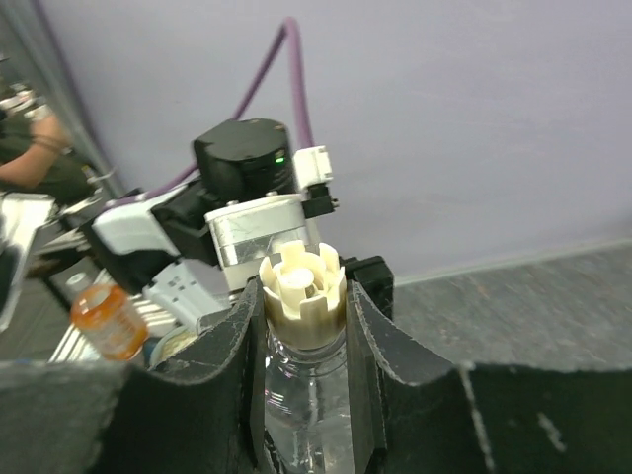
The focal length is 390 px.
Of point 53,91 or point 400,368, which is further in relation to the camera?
point 53,91

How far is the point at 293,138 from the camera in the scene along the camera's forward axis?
67.6 centimetres

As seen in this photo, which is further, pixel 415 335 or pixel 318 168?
pixel 415 335

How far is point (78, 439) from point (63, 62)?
727 millimetres

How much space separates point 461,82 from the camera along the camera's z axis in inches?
24.61

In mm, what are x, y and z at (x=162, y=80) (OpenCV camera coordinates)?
(-241, -250, 610)

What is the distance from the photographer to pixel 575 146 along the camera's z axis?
27.51 inches

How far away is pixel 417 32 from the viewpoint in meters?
0.579

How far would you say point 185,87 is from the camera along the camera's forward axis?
0.617 metres

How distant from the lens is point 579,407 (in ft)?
0.104

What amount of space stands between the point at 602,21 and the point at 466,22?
207mm

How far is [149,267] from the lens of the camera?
1.667 feet

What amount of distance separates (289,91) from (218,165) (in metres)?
0.420

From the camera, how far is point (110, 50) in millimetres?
581

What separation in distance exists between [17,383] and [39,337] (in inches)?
104.23

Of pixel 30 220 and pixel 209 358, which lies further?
pixel 30 220

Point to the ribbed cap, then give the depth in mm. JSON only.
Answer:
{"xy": [303, 276], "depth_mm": 136}

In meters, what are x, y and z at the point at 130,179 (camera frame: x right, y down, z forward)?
(-0.340, -0.109, 0.712)
